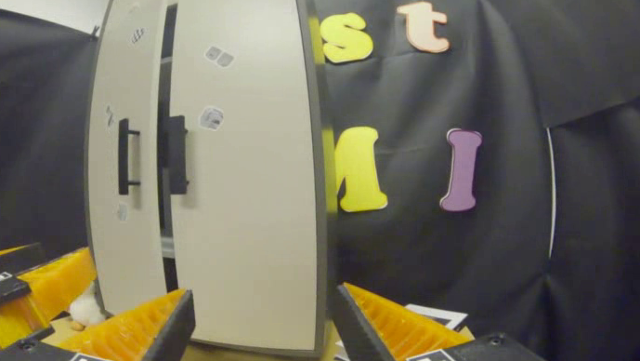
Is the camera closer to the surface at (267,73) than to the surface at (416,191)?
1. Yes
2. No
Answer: 1. Yes
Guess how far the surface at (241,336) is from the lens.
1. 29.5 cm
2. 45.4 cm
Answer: 2. 45.4 cm
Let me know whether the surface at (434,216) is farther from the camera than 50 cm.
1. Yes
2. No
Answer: 1. Yes
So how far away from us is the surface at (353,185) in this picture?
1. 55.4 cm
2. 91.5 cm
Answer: 2. 91.5 cm
